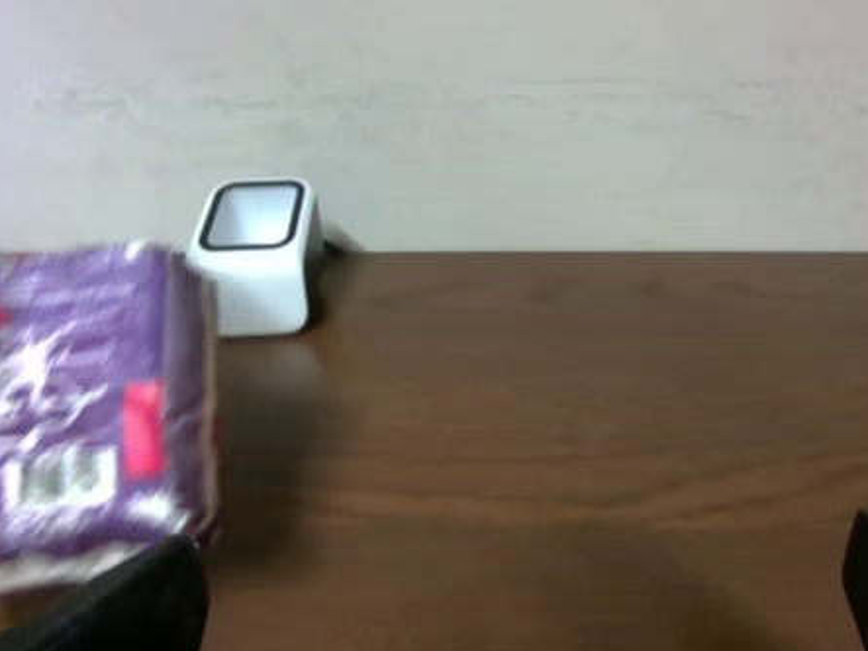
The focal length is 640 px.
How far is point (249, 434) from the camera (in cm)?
38.3
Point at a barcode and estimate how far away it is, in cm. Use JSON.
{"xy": [65, 479], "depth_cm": 22.7}
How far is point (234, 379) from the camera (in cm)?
43.3
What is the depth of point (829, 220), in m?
0.583
